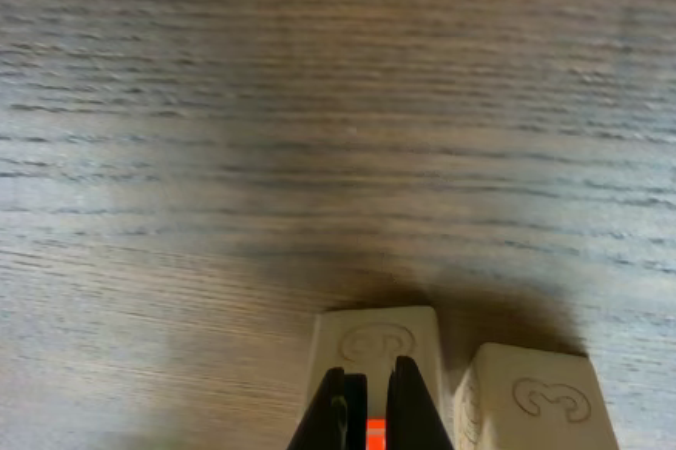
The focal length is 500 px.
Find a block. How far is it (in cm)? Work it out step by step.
Location: (533, 432)
Opposite edges: (454, 418), (608, 418)
Apparent size = 608 - 454 = 154 px
Physical size ≈ 3.7 cm
Depth = focal length · physical size / apparent size = 500 · 3.7 / 154 = 12.0 cm
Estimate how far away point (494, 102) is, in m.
0.089
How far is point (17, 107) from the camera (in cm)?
9.9
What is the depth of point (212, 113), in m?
0.095
